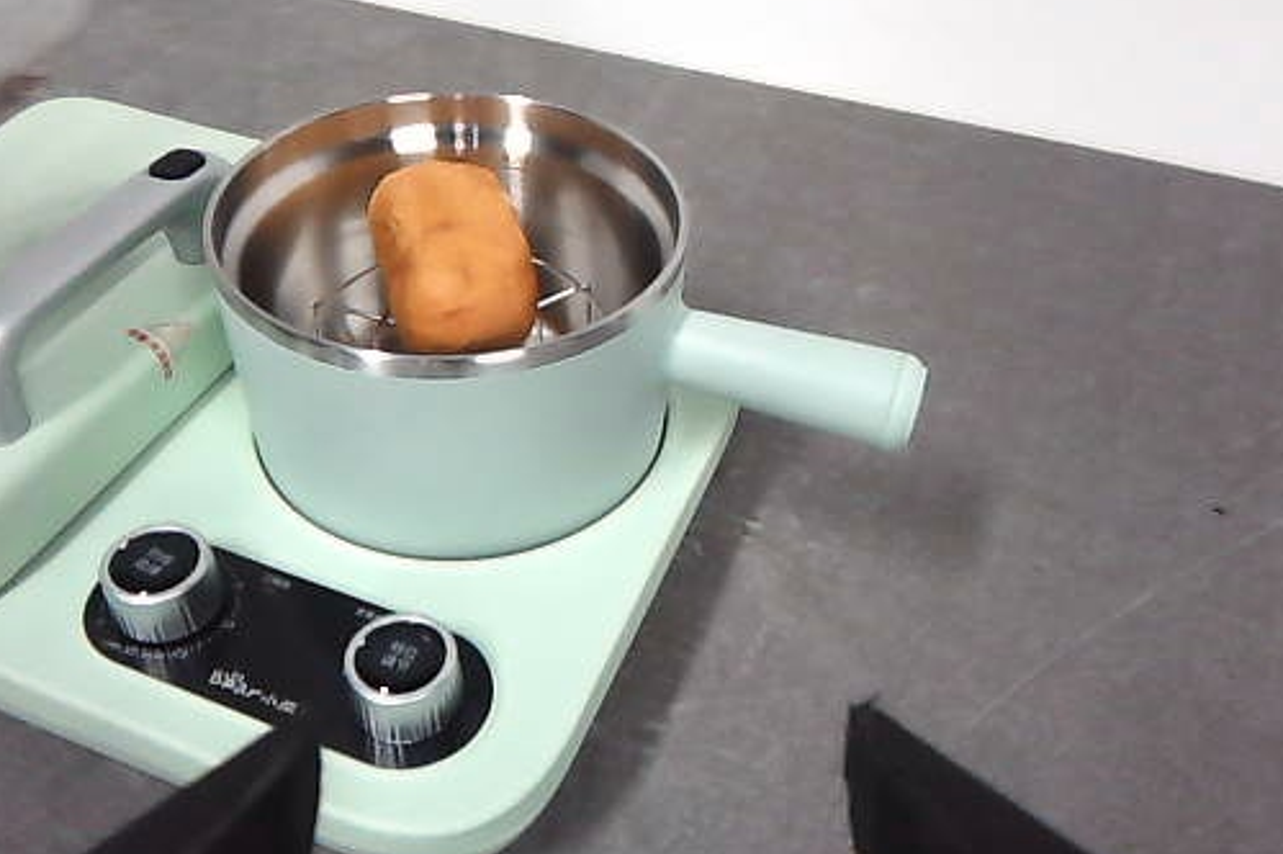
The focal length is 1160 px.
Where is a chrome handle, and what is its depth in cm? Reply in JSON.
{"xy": [60, 273], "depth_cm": 37.2}
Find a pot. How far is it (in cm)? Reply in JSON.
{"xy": [415, 454], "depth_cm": 35.1}
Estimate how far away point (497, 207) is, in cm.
38.8
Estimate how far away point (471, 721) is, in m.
0.338
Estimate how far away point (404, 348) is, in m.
0.393
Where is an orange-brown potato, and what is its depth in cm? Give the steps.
Position in the image: (453, 255)
Endpoints: (384, 275), (526, 239)
Size in the image = sqrt((526 - 384)^2 + (275 - 239)^2) = 146 px
Real size ≈ 4.8 cm
Depth = focal length * real size / size in the image = 1160 * 4.8 / 146 = 38.1 cm
